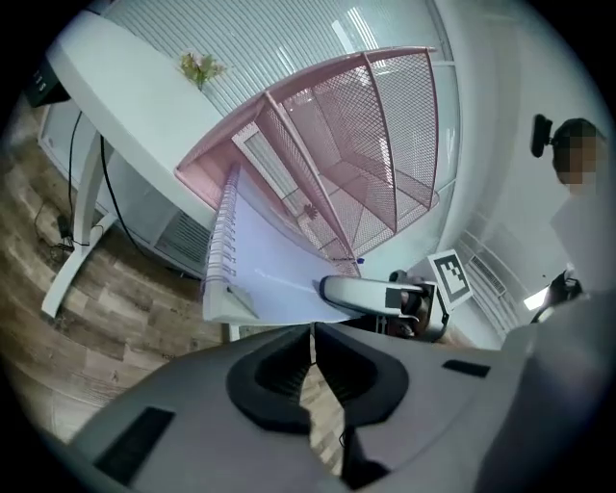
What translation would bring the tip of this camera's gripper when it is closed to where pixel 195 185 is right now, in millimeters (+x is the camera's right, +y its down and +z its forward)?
(-95, -102, -20)

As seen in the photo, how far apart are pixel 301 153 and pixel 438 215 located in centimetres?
202.9

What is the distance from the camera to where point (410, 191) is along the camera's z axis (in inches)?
9.01

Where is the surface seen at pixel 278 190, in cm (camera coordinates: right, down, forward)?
(-15.8, -30.1, 70.4)

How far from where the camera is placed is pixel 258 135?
49.5 centimetres

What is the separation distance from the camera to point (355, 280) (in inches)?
5.54

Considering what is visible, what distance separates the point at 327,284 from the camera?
146 mm

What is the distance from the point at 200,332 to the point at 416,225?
2041 millimetres

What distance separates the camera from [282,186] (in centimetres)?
70.5

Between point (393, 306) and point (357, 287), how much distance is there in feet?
0.139

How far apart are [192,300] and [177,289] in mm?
110

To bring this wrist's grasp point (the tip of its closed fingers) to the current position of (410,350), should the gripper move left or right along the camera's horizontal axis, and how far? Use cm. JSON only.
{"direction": "right", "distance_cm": 4.4}

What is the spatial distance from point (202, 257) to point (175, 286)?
245 millimetres

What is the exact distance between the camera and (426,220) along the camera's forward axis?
53.94 inches

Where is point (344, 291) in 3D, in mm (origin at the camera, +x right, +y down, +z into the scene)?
(34, 42, 139)

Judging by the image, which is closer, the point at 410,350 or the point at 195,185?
the point at 410,350

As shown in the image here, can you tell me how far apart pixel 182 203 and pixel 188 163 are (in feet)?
0.109

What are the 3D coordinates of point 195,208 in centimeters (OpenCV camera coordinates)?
(-8.9, -3.2, 9.5)

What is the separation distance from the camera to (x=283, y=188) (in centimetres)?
71.4

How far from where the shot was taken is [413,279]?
0.156m

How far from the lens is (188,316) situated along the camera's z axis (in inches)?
24.59
